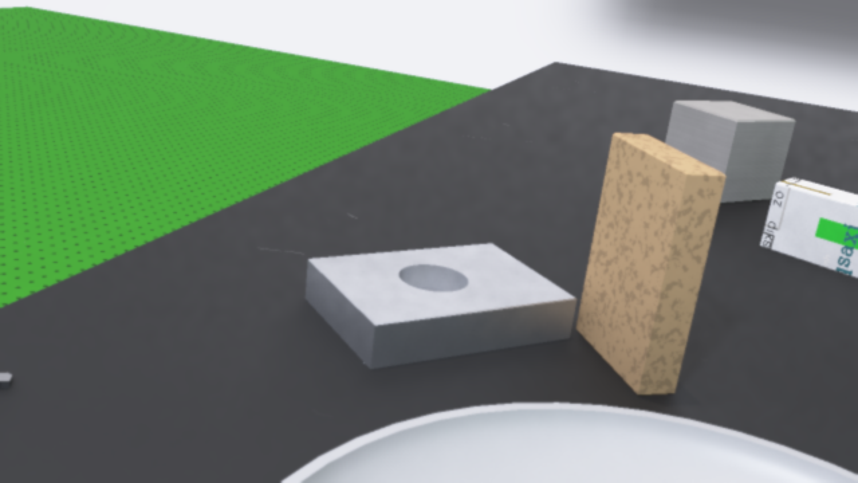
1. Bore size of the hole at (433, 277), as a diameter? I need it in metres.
0.030m
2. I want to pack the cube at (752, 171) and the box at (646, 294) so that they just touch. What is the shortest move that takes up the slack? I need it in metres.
0.263m
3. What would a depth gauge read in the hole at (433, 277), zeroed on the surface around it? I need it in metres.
0.011m
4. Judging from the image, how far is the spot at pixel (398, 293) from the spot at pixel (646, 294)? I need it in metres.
0.098m
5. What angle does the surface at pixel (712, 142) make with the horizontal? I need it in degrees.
90 deg
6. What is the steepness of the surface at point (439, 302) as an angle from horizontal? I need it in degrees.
0 deg
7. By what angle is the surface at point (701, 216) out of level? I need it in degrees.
90 deg
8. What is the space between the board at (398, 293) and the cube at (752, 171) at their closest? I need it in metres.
0.256m
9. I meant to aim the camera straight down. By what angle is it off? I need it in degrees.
70 deg
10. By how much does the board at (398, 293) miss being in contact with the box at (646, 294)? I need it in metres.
0.006m
